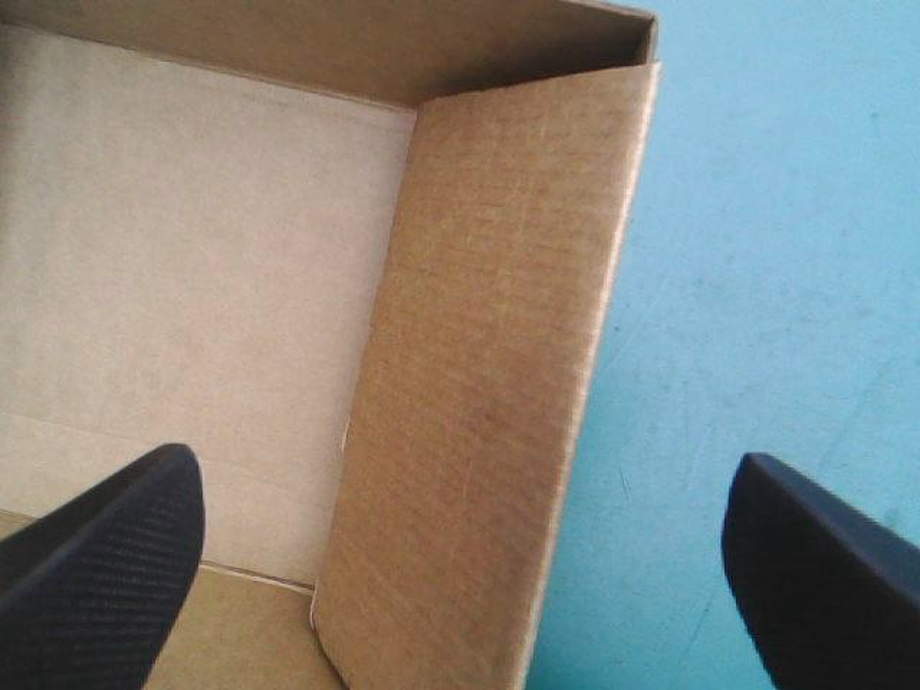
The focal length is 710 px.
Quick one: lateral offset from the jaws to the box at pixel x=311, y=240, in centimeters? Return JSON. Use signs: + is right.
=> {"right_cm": -5.6}
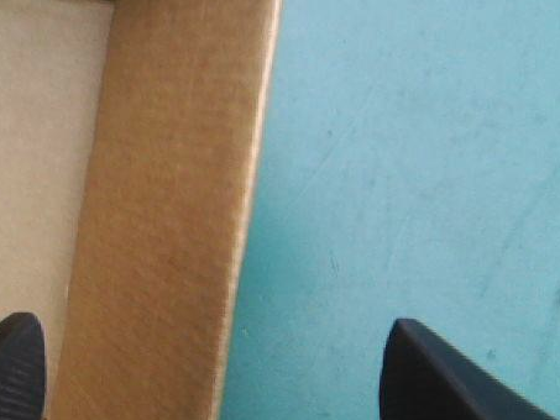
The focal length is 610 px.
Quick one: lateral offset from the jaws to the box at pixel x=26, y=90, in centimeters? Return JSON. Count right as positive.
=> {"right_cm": -7.6}
